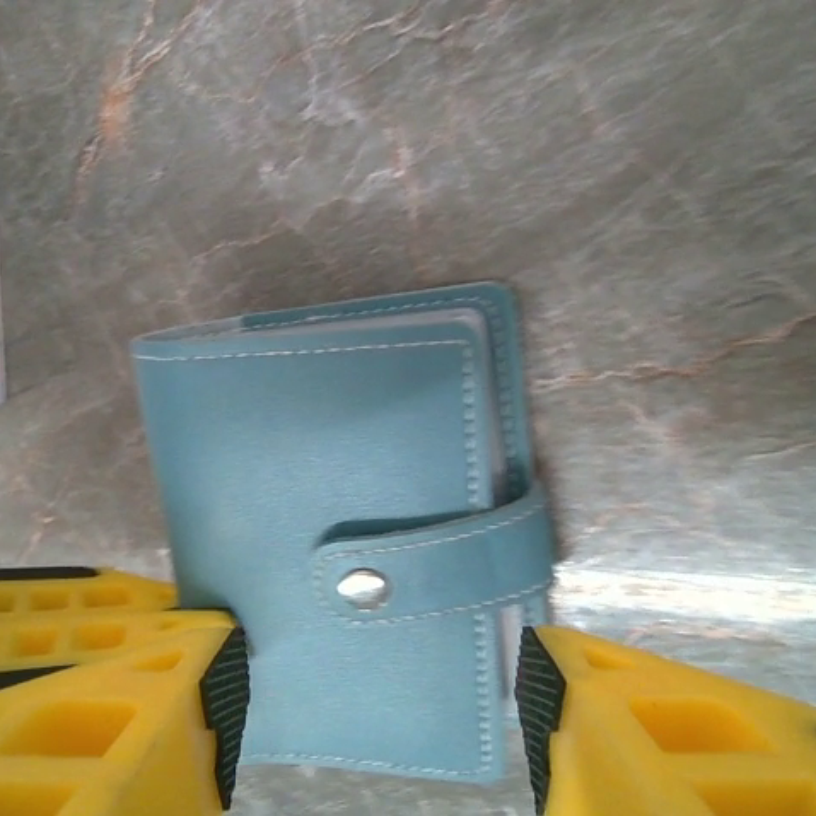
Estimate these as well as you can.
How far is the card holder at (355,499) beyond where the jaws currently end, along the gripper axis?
approximately 4.5 cm

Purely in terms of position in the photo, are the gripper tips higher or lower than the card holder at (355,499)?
lower

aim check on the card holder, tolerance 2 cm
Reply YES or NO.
YES

